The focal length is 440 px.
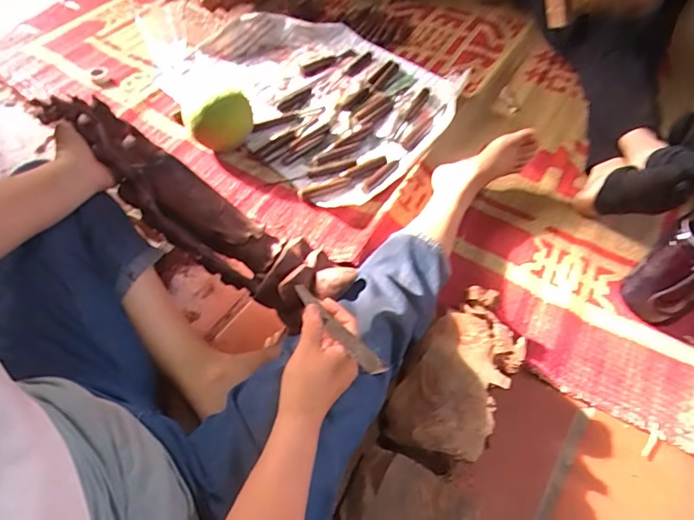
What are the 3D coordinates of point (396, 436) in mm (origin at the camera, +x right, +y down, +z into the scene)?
(60, 213, 535)

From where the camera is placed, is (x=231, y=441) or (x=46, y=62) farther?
(x=46, y=62)

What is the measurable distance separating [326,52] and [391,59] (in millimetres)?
166

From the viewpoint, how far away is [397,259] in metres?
0.66

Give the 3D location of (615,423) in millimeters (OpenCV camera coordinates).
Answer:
(370, 225, 609)

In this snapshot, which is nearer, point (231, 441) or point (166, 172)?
point (231, 441)

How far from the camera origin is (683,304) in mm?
644

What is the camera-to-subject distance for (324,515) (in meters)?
0.44

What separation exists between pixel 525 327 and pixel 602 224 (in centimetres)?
27.3

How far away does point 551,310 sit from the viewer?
71.0 centimetres

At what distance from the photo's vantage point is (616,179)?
0.75 metres

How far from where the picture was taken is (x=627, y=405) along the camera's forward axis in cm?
62.1

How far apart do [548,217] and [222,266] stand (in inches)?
23.19

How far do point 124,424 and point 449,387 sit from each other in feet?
1.20

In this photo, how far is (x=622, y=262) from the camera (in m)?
0.76

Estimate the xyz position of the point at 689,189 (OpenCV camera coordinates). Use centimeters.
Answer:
(50.6, -10.4, 65.4)

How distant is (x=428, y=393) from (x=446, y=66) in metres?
0.89

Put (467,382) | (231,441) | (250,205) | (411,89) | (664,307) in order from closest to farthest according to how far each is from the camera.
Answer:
(231,441)
(467,382)
(664,307)
(250,205)
(411,89)

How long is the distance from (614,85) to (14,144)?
1.24 metres

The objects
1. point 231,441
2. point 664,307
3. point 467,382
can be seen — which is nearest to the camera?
point 231,441

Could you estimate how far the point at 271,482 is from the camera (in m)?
0.36

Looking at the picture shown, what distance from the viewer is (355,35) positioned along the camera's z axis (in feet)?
3.91

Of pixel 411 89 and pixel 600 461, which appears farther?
pixel 411 89
